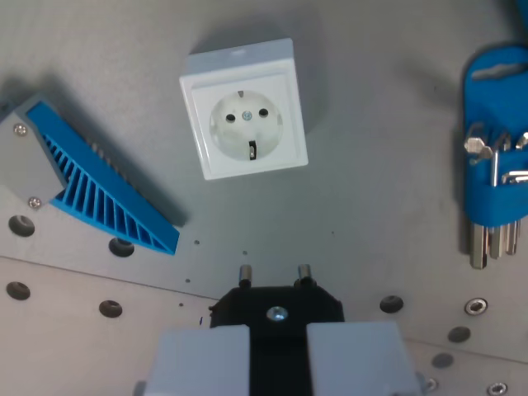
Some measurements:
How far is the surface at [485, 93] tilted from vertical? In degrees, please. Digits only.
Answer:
82
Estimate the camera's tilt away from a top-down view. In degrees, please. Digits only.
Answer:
29
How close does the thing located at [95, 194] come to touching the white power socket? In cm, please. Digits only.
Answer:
5.8
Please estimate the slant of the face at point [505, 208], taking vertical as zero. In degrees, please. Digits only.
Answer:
79
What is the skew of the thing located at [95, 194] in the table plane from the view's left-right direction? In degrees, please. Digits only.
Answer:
53
